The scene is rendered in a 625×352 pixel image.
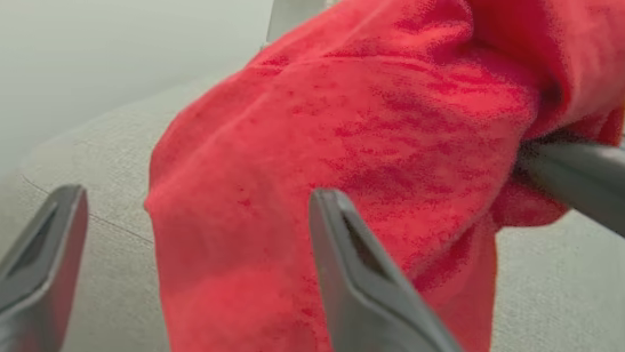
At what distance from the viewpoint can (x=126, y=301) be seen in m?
0.43

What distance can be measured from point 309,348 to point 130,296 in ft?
1.10

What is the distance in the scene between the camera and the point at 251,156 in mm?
141

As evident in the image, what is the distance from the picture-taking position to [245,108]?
15.1cm

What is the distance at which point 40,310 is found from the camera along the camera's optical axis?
0.273 ft

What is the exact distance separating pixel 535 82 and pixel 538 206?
40 millimetres

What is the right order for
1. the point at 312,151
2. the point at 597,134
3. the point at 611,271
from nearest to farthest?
the point at 312,151
the point at 597,134
the point at 611,271

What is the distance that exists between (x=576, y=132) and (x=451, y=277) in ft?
0.18

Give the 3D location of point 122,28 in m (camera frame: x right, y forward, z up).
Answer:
(-0.344, 0.996, 0.276)

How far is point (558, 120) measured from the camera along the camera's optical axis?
0.483 ft

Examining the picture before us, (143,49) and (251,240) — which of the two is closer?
(251,240)

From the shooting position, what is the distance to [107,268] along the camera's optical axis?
441 millimetres

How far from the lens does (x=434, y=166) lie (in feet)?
0.45

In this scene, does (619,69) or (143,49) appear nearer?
(619,69)

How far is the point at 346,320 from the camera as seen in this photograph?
0.293ft

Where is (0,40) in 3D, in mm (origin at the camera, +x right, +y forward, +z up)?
(-450, 751, 204)

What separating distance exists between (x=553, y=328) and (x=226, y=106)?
1.189 ft

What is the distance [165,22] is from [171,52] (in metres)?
0.07

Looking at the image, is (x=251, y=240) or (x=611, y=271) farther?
(x=611, y=271)

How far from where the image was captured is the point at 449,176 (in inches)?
5.40

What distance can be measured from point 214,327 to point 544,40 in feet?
0.34

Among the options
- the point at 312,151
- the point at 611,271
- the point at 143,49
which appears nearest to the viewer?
the point at 312,151

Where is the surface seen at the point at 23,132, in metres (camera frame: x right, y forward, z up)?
(-0.469, 0.847, 0.077)
